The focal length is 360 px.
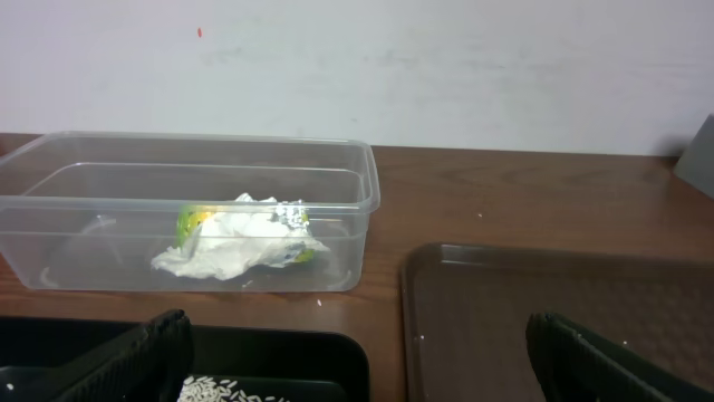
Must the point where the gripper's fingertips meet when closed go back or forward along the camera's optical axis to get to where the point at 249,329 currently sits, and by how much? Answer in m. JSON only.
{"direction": "forward", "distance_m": 0.141}

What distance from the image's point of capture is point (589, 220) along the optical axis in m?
0.46

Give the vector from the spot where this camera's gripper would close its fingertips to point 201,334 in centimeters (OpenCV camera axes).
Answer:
(-10.4, 5.4, 14.3)

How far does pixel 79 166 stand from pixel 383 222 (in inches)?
12.97

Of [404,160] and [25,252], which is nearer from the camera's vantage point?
[25,252]

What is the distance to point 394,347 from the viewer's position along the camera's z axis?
28.4 centimetres

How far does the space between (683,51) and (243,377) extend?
768mm

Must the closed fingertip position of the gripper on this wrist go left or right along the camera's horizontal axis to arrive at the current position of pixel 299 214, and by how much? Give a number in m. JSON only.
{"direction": "left", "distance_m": 0.045}

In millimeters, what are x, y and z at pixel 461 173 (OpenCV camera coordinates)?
(155, -43, 553)

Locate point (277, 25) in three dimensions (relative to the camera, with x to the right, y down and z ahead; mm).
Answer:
(-120, -257, 524)

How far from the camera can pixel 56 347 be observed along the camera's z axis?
0.24 m

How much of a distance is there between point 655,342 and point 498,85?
419mm

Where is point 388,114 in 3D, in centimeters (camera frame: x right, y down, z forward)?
(4.8, -14.5, 60.0)

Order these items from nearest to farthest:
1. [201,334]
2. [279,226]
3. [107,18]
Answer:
[201,334], [279,226], [107,18]

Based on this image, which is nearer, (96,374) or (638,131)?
(96,374)

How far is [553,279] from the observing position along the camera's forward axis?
35.8 cm

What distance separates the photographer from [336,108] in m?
0.59

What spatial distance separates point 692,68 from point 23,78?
1051 mm

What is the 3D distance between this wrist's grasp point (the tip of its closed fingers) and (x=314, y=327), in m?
0.21

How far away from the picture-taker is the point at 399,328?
0.984ft

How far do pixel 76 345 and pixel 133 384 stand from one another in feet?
0.74

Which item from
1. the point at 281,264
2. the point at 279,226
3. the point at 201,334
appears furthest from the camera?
the point at 281,264

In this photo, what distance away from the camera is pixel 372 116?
0.60 m

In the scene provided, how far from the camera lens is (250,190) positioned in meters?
0.40

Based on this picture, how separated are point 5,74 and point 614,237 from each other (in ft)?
2.87

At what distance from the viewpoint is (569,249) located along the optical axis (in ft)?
1.34
